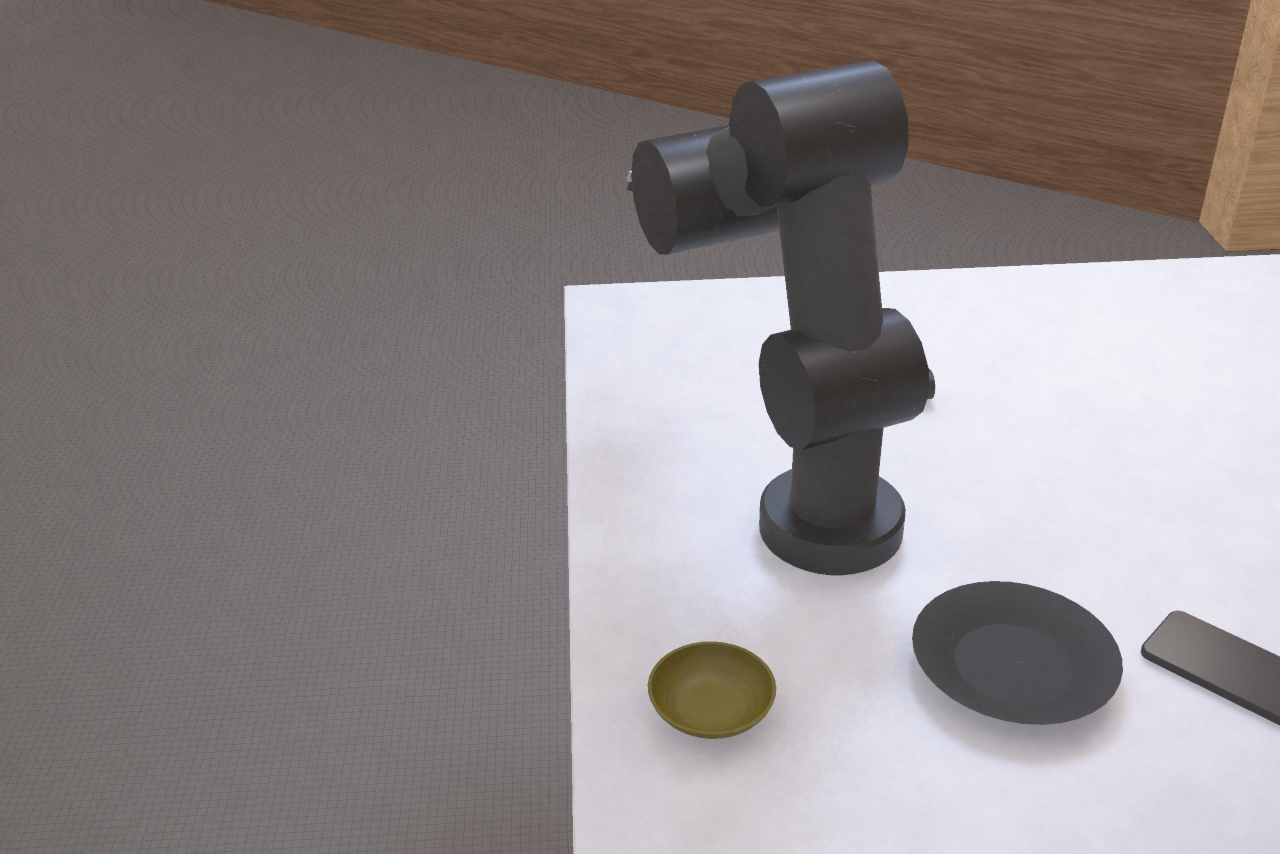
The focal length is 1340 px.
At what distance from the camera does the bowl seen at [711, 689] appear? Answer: Measured from the camera, the bowl seen at [711, 689] is 1.10 metres away.
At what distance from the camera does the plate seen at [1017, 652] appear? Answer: Measured from the camera, the plate seen at [1017, 652] is 1.13 metres away.
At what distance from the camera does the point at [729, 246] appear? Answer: Measured from the camera, the point at [729, 246] is 3.23 metres away.
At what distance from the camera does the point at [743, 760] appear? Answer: Measured from the camera, the point at [743, 760] is 1.05 metres away.
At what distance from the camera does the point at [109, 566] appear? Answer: Measured from the camera, the point at [109, 566] is 2.28 metres away.
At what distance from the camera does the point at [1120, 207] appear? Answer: Measured from the camera, the point at [1120, 207] is 3.37 metres away.
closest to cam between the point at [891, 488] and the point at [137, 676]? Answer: Measured from the camera, the closer of the point at [891, 488] and the point at [137, 676] is the point at [891, 488].
